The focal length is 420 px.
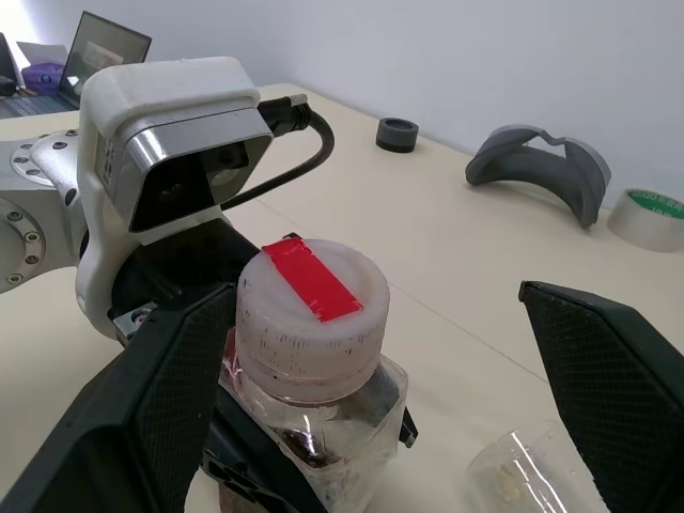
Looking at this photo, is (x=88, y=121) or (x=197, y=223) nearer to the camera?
(x=88, y=121)

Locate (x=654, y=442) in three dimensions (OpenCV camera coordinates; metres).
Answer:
(0.046, 0.027, 0.060)

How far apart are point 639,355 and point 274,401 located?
79 millimetres

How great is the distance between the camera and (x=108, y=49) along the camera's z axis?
93.4 centimetres

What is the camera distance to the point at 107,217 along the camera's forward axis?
0.129 metres

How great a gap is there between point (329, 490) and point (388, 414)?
26 mm

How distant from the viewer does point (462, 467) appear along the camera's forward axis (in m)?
0.241

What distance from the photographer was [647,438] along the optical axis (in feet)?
0.203

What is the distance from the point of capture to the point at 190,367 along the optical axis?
0.074 m

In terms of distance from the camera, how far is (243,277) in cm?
10.7

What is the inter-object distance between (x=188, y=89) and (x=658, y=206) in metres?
0.608

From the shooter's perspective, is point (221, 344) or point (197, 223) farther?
point (197, 223)

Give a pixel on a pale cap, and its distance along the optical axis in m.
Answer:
[313, 311], 0.100 m

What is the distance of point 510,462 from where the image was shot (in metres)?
0.247

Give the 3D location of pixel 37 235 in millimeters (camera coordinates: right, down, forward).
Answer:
(-128, -10, 177)

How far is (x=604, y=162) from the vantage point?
0.507 meters

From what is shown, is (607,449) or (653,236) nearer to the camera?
(607,449)

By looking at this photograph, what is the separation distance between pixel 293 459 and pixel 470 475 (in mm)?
170
